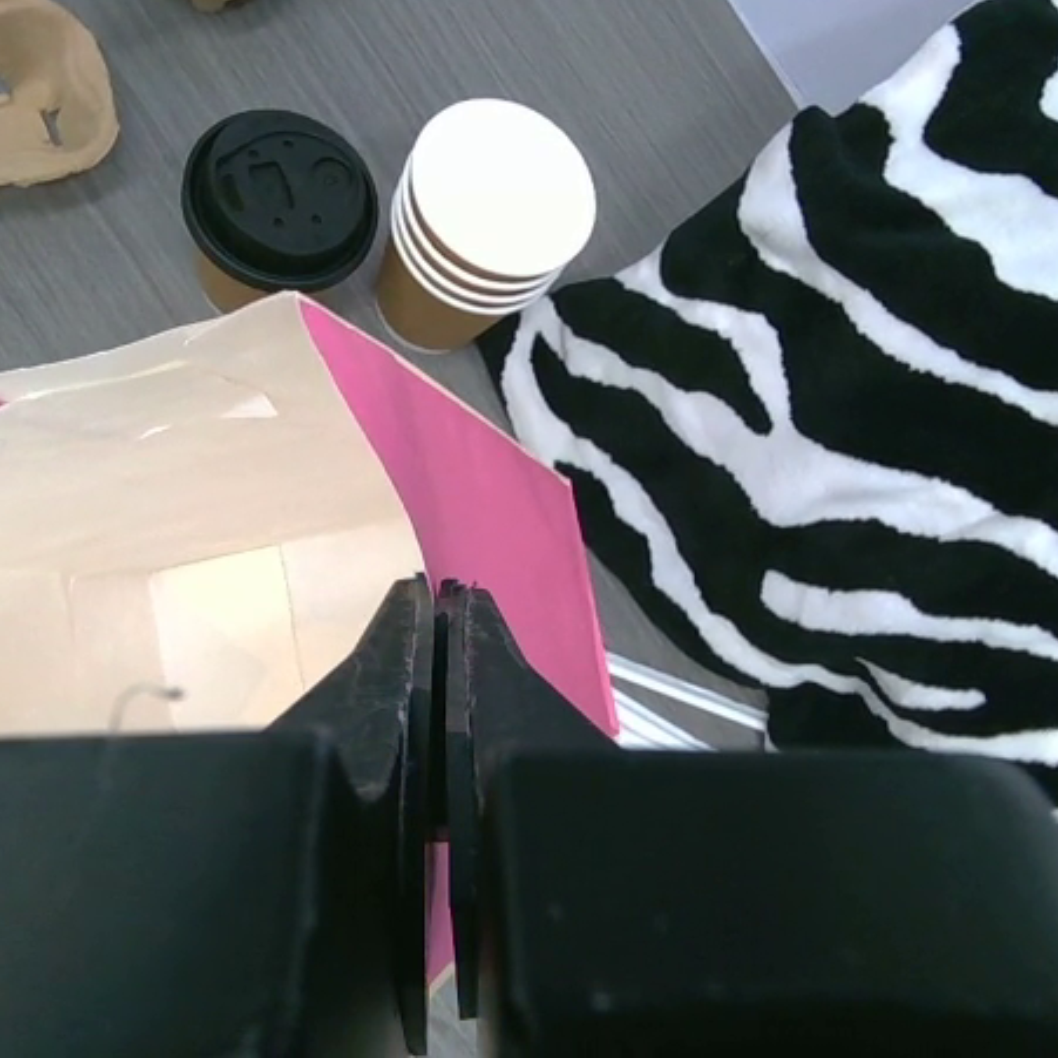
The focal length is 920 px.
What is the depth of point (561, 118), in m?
0.593
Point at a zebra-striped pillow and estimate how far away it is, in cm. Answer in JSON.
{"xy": [930, 402], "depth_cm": 41.5}
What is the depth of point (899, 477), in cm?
42.6
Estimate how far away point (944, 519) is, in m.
0.424
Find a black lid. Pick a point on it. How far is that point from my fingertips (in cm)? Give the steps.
Where the fingertips would meet: at (446, 605), depth ≈ 14.9 cm
Black lid: at (280, 186), depth ≈ 41.0 cm
Forward = object depth - fingertip depth = 41.0 - 14.9 = 26.1 cm
Right of the fingertips ≈ -7.9 cm
Down from the fingertips ≈ -15.5 cm
Total distance = √(forward² + right² + down²) = √(26.1² + (-7.9)² + (-15.5)²) = 31.4 cm
